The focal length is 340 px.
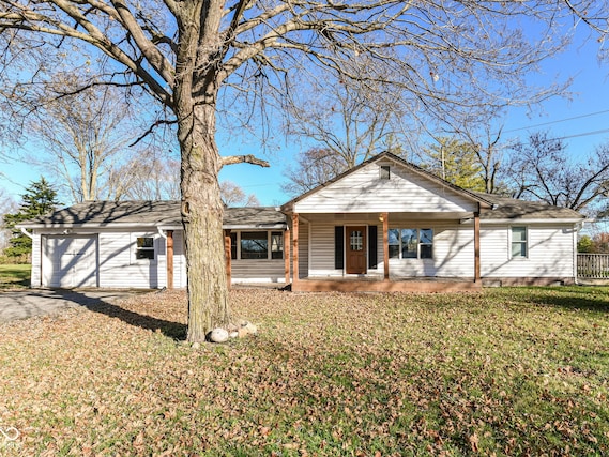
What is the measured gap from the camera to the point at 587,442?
2980 millimetres

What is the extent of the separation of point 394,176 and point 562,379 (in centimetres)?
907

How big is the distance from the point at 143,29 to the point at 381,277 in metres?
11.7

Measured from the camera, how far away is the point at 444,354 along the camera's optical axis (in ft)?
17.3

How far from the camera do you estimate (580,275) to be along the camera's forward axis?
15160mm

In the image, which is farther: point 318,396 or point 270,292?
point 270,292

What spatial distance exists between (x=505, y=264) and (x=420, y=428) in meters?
13.6

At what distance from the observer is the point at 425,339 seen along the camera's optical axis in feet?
20.1

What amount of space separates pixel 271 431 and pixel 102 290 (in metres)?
13.9

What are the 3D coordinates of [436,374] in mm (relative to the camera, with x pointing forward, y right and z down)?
(4503, 1765, 1946)

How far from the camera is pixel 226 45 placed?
6028 millimetres

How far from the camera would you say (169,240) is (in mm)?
14272

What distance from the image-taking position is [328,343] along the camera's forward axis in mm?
6062

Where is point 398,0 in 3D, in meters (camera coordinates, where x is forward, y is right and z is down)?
(5.63, 1.57, -3.79)

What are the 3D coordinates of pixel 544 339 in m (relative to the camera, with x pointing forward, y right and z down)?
(6.02, 4.34, 2.01)

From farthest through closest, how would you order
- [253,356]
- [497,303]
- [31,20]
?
[497,303]
[31,20]
[253,356]

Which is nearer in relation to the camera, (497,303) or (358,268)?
(497,303)

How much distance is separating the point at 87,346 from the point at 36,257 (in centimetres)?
1240

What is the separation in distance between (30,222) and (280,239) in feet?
35.2

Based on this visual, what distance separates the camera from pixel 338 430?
327 cm

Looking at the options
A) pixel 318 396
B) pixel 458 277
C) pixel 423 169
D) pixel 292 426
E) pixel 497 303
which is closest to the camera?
pixel 292 426

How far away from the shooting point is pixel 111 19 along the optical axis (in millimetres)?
7261

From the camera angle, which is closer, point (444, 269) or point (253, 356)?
point (253, 356)
